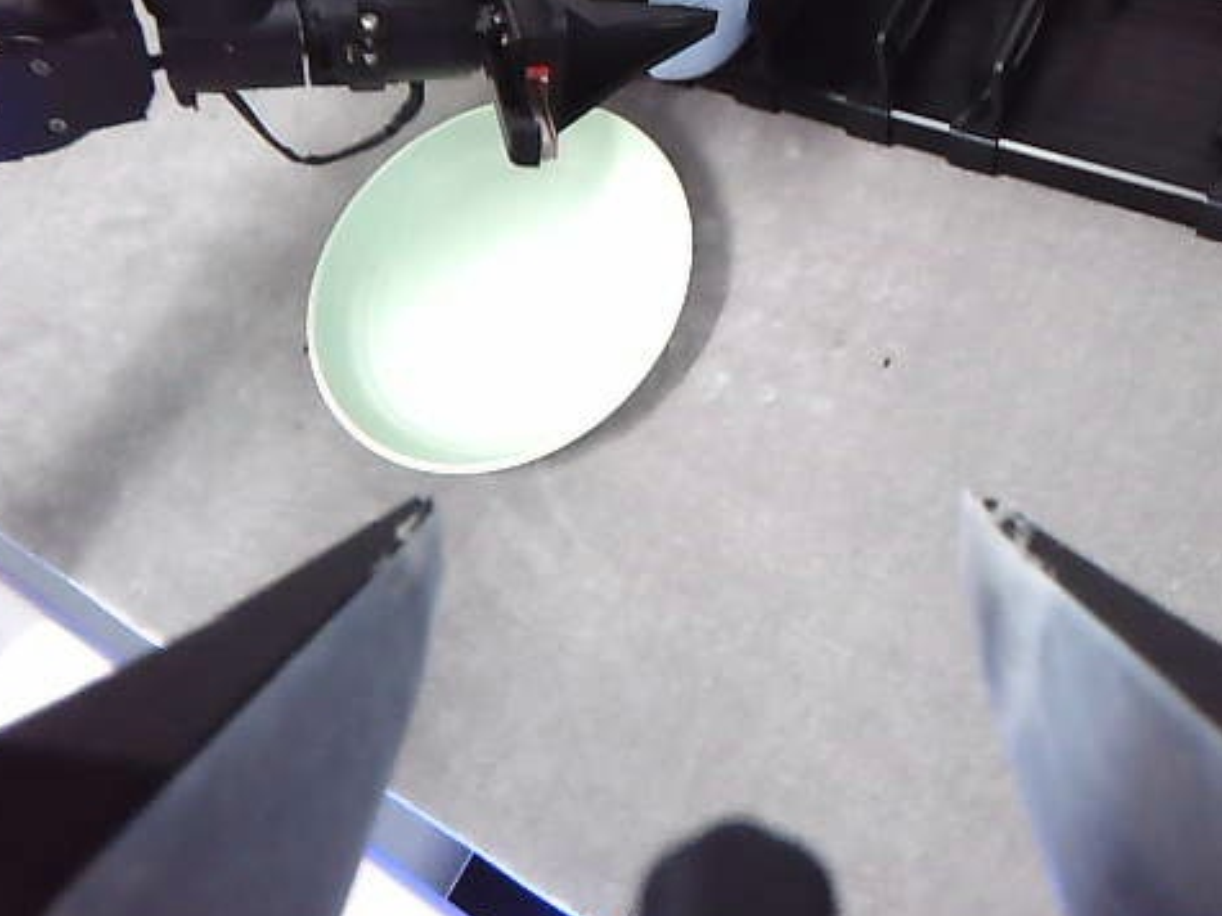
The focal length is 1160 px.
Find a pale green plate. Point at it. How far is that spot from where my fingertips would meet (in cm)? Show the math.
Where the fingertips would meet: pixel (732, 580), depth ≈ 12.3 cm
Pale green plate: pixel (492, 304), depth ≈ 58.1 cm
Forward = object depth - fingertip depth = 58.1 - 12.3 = 45.8 cm
Right of the fingertips ≈ -11.6 cm
Down from the fingertips ≈ -2.8 cm
Straight-line distance = √(forward² + right² + down²) = √(45.8² + (-11.6)² + (-2.8)²) = 47.3 cm
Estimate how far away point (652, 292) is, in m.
0.56
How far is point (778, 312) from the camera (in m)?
0.54
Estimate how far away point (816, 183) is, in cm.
56.1
